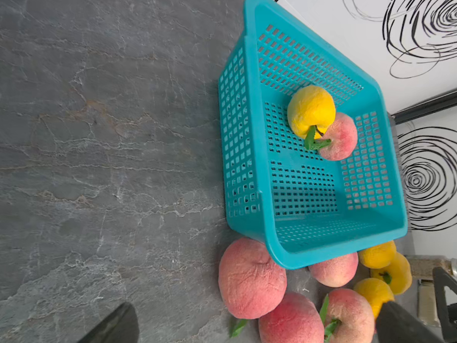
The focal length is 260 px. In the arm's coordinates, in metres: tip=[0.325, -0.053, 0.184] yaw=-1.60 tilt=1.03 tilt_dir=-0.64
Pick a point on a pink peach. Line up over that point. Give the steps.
Pink peach: at (252, 280)
Going straight down, the gripper lands at: (114, 280)
Gap right in the picture ≈ 0.106 m
Gap up in the picture ≈ -0.003 m
Picture right, in the arm's axes = (cos(yaw), sin(yaw)) = (cos(-1.60), sin(-1.60)) = (-0.029, -1.000)
Picture up, in the arm's axes = (-sin(yaw), cos(yaw)) = (1.000, -0.029)
Move = gap right × picture right + gap up × picture up = 0.106 × (-0.029, -1.000) + (-0.003) × (1.000, -0.029) = (-0.006, -0.106) m
Target = tip + move = (0.325, -0.053) + (-0.006, -0.106) = (0.319, -0.159) m
Length of the move = √((-0.006)² + (-0.106)²) = 0.106 m
Lined up before moving (within 0.02 m)? 0.106 ≥ 0.02, so no
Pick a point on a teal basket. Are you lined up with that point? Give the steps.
Teal basket: at (318, 207)
Going straight down, the gripper lands at: (114, 280)
Gap right in the picture ≈ 0.308 m
Gap up in the picture ≈ 0.092 m
Picture right, in the arm's axes = (cos(yaw), sin(yaw)) = (cos(-1.60), sin(-1.60)) = (-0.029, -1.000)
Picture up, in the arm's axes = (-sin(yaw), cos(yaw)) = (1.000, -0.029)
Move = gap right × picture right + gap up × picture up = 0.308 × (-0.029, -1.000) + 0.092 × (1.000, -0.029) = (0.083, -0.311) m
Target = tip + move = (0.325, -0.053) + (0.083, -0.311) = (0.408, -0.364) m
Length of the move = √(0.083² + (-0.311)²) = 0.322 m
Lined up (within 0.02 m)? 0.322 ≥ 0.02, so no
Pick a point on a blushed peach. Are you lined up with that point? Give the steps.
Blushed peach: at (333, 272)
Going straight down, the gripper lands at: (114, 280)
Gap right in the picture ≈ 0.261 m
Gap up in the picture ≈ -0.003 m
Picture right, in the arm's axes = (cos(yaw), sin(yaw)) = (cos(-1.60), sin(-1.60)) = (-0.029, -1.000)
Picture up, in the arm's axes = (-sin(yaw), cos(yaw)) = (1.000, -0.029)
Move = gap right × picture right + gap up × picture up = 0.261 × (-0.029, -1.000) + (-0.003) × (1.000, -0.029) = (-0.011, -0.261) m
Target = tip + move = (0.325, -0.053) + (-0.011, -0.261) = (0.314, -0.314) m
Length of the move = √((-0.011)² + (-0.261)²) = 0.261 m
Lined up (within 0.02 m)? 0.261 ≥ 0.02, so no
